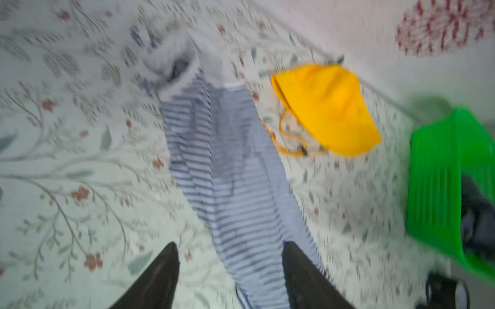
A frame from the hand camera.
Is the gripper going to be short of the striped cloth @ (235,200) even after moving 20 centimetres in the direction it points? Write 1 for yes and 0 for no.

0

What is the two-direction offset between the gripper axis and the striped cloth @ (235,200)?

right 0.5 centimetres, down 8.3 centimetres

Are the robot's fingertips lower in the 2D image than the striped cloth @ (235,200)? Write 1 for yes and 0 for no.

1

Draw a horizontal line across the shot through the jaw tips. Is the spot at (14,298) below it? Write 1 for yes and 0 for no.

1

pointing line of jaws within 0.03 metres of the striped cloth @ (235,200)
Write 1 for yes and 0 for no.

0

